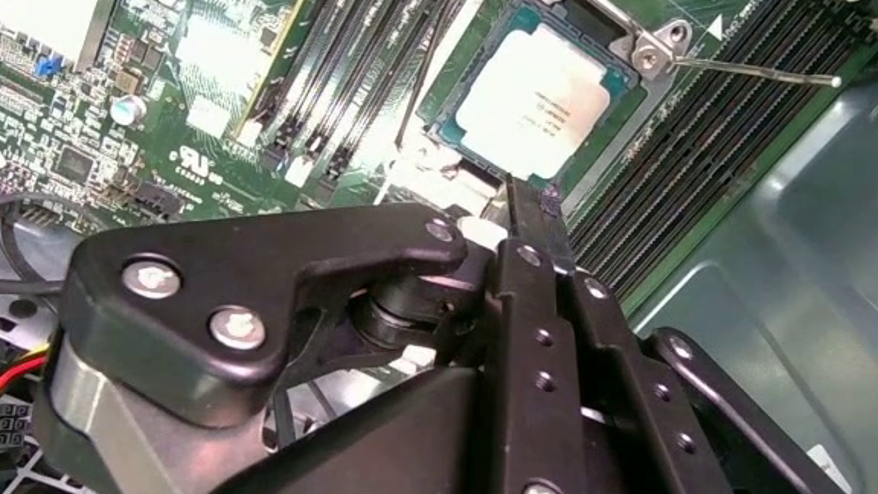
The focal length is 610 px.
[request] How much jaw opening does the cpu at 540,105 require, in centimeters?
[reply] 4.8
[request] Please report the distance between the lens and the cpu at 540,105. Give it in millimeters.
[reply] 207
